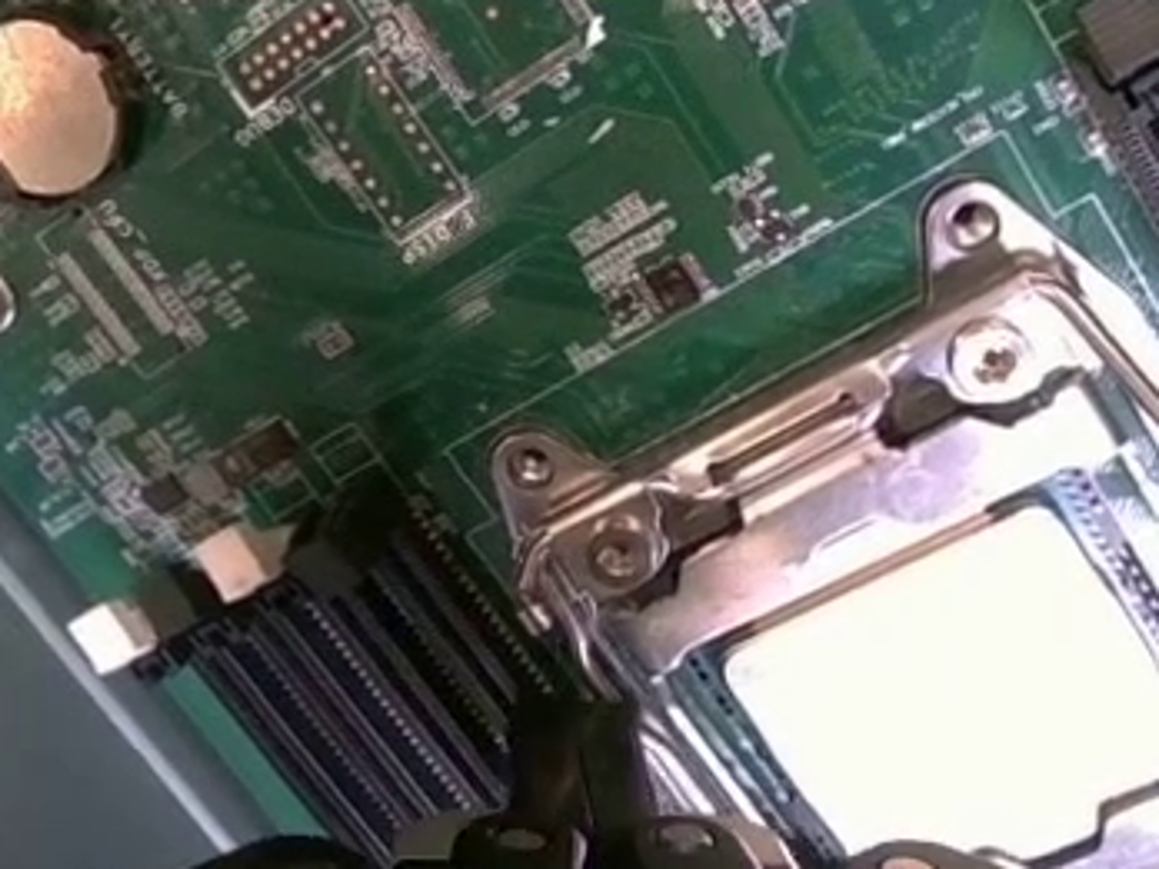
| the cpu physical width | 0.04 m |
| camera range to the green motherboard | 0.14 m |
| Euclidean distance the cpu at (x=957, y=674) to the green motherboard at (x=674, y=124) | 0.07 m |
